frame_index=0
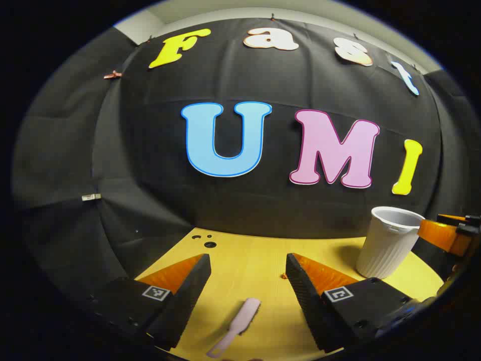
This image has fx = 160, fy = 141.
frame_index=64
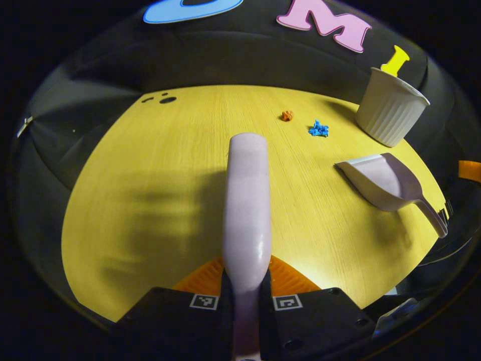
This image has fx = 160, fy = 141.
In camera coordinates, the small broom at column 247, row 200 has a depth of 5 inches.
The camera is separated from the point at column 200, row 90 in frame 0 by 21 inches.
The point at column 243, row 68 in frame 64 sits 16 inches from the camera.
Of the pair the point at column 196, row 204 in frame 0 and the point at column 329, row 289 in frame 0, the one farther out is the point at column 196, row 204 in frame 0.
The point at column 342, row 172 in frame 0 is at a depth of 20 inches.
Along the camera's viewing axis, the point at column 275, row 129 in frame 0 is 21 inches out.
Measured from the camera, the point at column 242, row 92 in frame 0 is 20 inches away.
